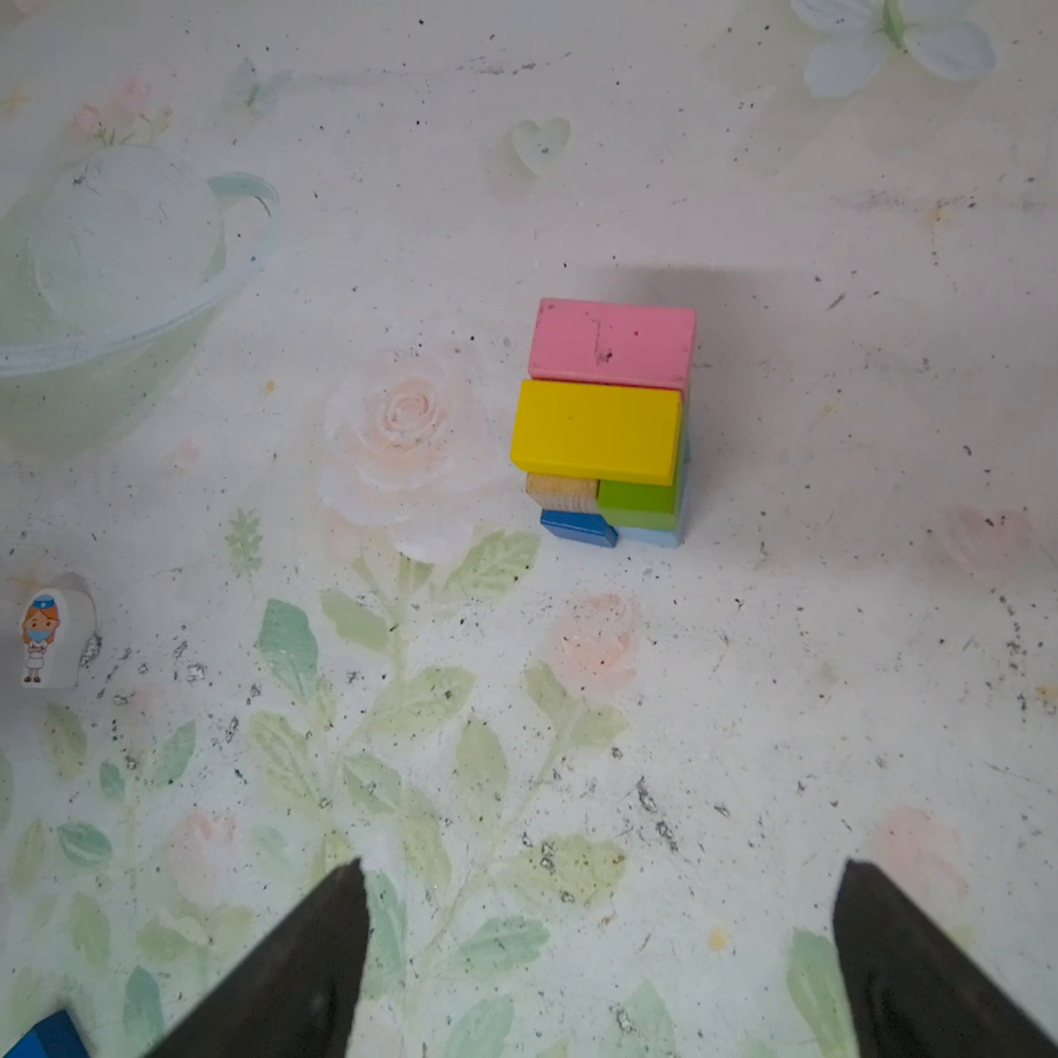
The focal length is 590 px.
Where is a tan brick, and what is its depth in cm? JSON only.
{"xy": [560, 488], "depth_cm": 23.0}
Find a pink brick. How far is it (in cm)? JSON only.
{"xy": [611, 345], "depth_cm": 21.8}
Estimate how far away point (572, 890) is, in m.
0.264
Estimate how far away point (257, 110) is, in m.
0.366
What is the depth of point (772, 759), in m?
0.257
